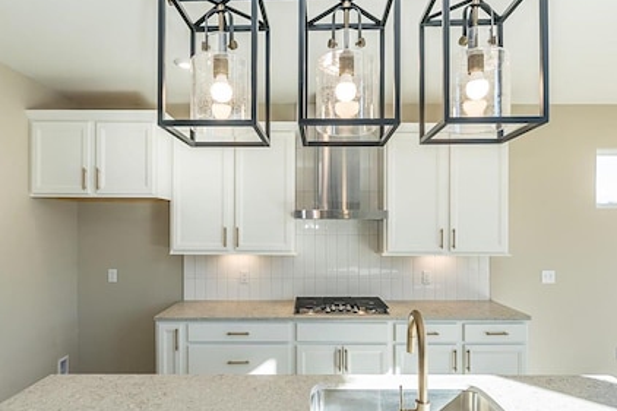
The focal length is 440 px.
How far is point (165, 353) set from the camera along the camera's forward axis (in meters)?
3.05

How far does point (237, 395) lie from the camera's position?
4.79ft

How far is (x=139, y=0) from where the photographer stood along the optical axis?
7.11 feet

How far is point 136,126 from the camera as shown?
10.9 ft

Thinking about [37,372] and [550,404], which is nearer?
[550,404]

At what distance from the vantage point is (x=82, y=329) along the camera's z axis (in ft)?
12.0

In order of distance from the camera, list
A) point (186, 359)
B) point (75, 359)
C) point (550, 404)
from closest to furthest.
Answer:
point (550, 404), point (186, 359), point (75, 359)

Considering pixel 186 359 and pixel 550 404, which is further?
pixel 186 359

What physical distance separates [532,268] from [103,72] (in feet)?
12.4

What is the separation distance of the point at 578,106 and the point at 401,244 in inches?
79.4

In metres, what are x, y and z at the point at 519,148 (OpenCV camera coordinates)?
(1.78, -0.47, 4.01)

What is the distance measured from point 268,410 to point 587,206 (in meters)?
3.71

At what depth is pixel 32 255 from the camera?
312 cm

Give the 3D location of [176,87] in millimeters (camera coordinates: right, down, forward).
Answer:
(-1038, -912, 3450)

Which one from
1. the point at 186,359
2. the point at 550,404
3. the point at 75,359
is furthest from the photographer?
the point at 75,359

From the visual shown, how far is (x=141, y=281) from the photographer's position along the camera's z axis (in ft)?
12.2

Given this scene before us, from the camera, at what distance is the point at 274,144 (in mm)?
3488

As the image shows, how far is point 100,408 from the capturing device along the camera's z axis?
51.6 inches

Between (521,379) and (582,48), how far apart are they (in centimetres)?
214

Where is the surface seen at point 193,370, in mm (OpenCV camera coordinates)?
(-829, 1192, 3037)

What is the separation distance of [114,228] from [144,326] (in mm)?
903

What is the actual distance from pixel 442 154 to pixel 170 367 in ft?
8.52

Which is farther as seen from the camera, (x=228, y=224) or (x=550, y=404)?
(x=228, y=224)
